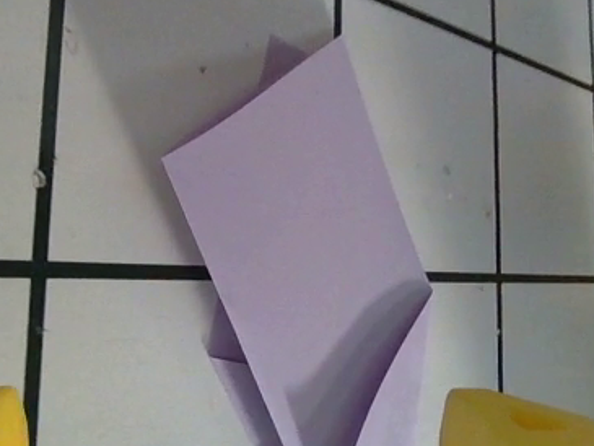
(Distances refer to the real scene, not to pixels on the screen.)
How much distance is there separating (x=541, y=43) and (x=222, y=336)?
0.751 feet

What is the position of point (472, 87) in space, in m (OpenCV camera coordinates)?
(0.073, -0.057, 0.275)

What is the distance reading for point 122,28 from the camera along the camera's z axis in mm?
160

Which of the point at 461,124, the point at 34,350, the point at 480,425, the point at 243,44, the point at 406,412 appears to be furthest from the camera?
the point at 461,124

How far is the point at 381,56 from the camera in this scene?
0.23m

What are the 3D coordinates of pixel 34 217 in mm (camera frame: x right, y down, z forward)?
(-61, -1, 143)

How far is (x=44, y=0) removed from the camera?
14.6 centimetres

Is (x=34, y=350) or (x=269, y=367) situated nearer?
(x=34, y=350)

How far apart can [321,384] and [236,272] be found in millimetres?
49

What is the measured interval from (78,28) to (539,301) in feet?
0.78

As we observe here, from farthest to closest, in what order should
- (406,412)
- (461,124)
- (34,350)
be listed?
(461,124)
(406,412)
(34,350)

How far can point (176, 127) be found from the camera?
17.1 centimetres

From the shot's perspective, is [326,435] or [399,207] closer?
[326,435]

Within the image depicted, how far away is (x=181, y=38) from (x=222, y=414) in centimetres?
10.4

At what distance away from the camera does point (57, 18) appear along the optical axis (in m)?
0.15

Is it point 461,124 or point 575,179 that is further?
point 575,179

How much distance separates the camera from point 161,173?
0.550ft

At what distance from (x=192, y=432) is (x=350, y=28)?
0.462 feet

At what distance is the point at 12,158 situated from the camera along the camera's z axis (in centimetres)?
14.0

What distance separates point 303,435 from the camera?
0.20 metres

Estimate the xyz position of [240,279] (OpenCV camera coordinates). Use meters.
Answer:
(-0.016, 0.016, 0.184)

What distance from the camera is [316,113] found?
20.9 cm

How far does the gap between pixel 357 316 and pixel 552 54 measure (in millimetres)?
189
